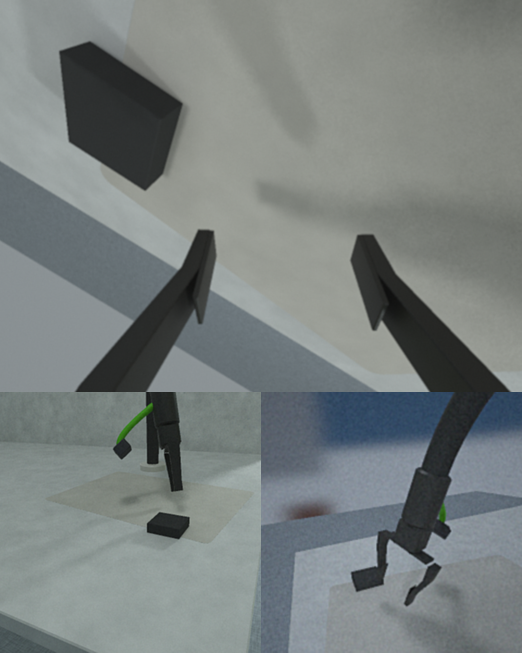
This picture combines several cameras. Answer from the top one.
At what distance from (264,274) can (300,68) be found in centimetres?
16.8

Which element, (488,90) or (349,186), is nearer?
(488,90)

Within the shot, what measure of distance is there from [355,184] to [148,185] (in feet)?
0.416

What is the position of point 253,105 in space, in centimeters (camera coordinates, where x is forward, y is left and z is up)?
(13.6, 0.4, 4.4)

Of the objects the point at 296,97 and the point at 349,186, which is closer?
the point at 296,97

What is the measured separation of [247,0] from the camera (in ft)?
0.352

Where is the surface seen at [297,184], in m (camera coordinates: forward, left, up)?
(0.158, -0.021, 0.007)

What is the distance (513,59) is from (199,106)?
12.8 cm

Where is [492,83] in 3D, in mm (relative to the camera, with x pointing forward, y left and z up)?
(97, -80, 39)

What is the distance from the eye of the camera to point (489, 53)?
9.2 cm

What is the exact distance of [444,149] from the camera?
0.117 meters

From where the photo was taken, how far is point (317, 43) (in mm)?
108

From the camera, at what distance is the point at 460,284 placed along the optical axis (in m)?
0.162

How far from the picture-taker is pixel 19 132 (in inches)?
9.10

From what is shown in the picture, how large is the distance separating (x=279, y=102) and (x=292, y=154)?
2.9 cm

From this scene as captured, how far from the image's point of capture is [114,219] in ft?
0.891

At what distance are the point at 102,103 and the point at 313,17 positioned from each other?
111 millimetres

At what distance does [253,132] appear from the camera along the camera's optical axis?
14.6 centimetres

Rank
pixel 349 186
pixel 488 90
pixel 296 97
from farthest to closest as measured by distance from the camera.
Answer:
pixel 349 186
pixel 296 97
pixel 488 90

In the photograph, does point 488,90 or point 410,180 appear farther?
point 410,180

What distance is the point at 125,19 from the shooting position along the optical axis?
0.430 ft

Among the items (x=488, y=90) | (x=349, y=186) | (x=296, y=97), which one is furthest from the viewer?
(x=349, y=186)

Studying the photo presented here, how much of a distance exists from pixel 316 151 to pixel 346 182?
0.023 m
